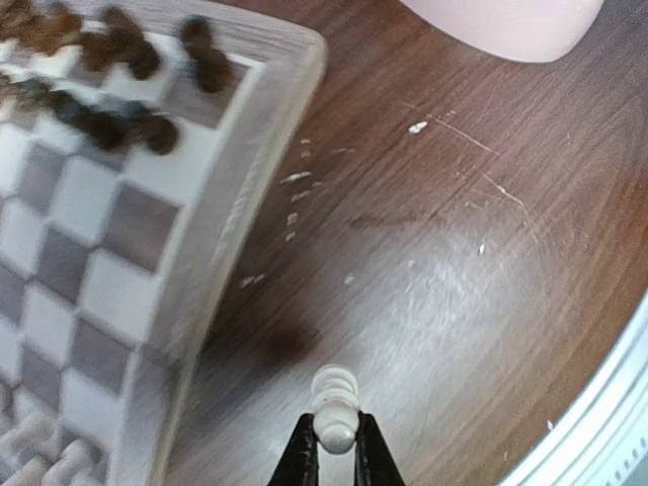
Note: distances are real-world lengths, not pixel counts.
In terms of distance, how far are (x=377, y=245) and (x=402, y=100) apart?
0.228ft

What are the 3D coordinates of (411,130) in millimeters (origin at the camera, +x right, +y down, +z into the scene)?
(36, -57, 148)

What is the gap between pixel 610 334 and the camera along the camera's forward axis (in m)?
0.159

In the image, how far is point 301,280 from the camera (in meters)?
0.145

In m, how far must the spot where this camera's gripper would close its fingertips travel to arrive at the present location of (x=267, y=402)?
0.062

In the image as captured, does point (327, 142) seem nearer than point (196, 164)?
No

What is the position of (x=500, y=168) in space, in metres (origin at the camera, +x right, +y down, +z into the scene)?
(0.083, -0.042, 0.151)

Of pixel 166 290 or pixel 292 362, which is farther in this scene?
pixel 292 362

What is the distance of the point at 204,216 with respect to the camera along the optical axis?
0.116m

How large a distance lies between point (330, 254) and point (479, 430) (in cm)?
12.2

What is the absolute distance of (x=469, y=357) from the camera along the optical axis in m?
0.151

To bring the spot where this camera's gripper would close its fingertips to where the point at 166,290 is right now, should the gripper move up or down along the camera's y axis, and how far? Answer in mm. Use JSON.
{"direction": "up", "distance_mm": 39}

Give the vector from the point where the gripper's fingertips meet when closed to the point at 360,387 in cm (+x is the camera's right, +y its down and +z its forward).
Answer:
(1.2, 0.8, 5.4)

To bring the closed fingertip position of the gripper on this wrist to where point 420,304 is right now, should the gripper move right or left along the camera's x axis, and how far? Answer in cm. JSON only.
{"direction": "right", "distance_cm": 3.8}

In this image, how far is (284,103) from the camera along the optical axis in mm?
118

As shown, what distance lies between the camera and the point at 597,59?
157 mm

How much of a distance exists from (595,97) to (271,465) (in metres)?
0.284

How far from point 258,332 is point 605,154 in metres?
0.222

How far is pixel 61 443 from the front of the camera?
112 mm

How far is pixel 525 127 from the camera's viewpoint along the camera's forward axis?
152 mm

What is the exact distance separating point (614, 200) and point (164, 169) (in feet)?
0.784

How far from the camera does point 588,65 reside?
0.157m

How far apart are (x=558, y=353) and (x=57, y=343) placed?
0.820 ft

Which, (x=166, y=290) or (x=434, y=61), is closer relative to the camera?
(x=166, y=290)

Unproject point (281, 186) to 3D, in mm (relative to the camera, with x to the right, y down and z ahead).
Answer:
(-22, -28, 144)
